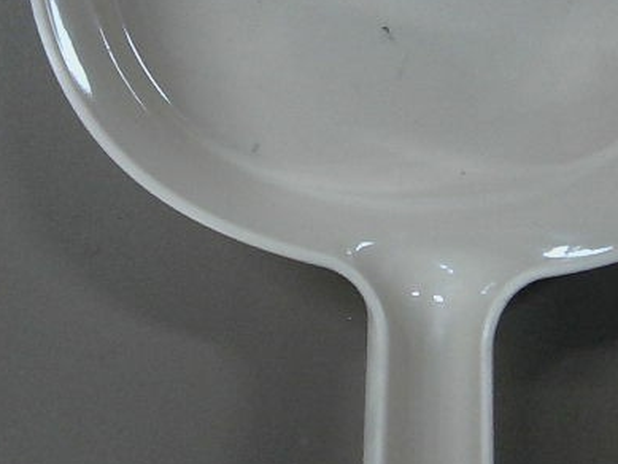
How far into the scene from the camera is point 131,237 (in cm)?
23.5

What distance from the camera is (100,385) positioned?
0.782 feet

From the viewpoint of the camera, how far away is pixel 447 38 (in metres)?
0.233

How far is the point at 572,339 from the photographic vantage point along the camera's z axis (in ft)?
0.807

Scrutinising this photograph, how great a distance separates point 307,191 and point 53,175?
8.0cm

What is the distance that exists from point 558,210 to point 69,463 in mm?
174

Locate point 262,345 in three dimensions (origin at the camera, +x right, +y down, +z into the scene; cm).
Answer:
(-1.5, 3.7, 24.0)

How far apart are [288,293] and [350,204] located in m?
0.036

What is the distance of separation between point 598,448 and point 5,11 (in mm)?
238

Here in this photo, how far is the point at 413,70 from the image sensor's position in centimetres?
23.3

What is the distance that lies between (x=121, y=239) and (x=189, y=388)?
5.3 centimetres

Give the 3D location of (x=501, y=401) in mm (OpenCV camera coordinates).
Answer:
(63, 56, 246)

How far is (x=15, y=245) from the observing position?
234 mm

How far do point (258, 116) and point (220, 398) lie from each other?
0.091 meters

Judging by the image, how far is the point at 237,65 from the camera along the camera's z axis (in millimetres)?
230

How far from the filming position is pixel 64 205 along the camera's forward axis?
233 millimetres

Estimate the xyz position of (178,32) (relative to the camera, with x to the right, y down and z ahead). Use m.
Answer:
(-0.041, -0.062, 0.228)

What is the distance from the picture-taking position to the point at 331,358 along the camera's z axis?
0.242 m
